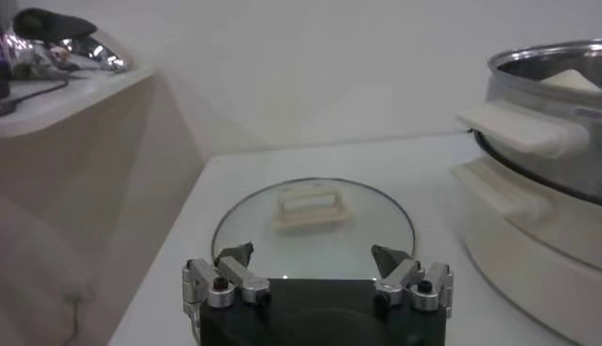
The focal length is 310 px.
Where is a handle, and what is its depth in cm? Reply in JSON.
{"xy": [513, 199], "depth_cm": 25.0}
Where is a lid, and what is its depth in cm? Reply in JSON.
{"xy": [312, 221], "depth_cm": 41.4}
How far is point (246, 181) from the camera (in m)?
0.584
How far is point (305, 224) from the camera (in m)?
0.415
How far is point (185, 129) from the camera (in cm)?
68.1
